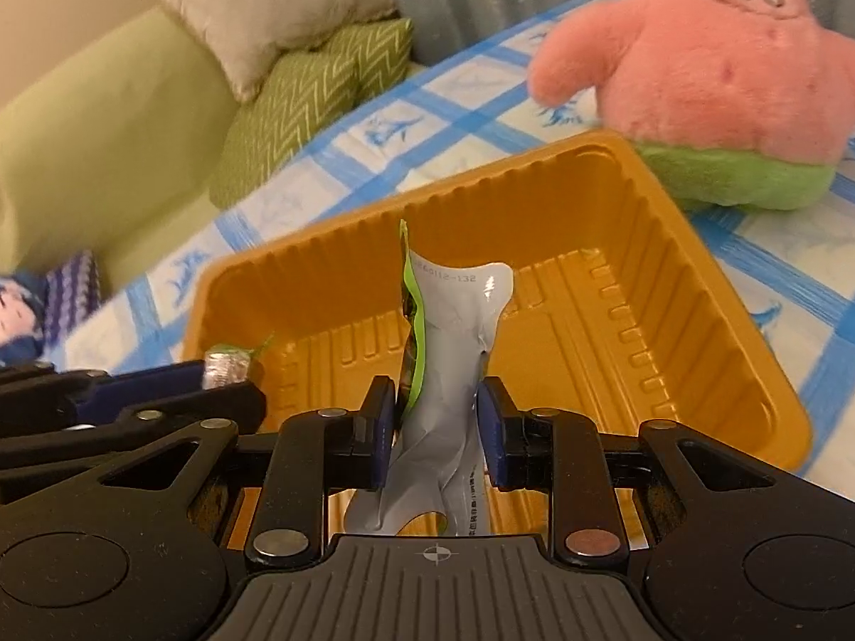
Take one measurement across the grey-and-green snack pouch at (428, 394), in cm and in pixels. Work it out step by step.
True size ≈ 6.6 cm
Opposite edges: (418, 517), (440, 265)
Apparent size = √((440 − 418)² + (517 − 265)²) = 253 px
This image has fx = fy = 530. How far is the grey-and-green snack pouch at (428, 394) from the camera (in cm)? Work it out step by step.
Depth = focal length × true size / apparent size = 530 × 6.6 / 253 = 13.8 cm
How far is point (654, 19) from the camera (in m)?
0.251
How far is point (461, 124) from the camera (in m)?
0.472
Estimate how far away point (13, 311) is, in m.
0.802
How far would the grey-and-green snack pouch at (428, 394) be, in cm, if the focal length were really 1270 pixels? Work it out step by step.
Depth = focal length × true size / apparent size = 1270 × 6.6 / 253 = 33.1 cm
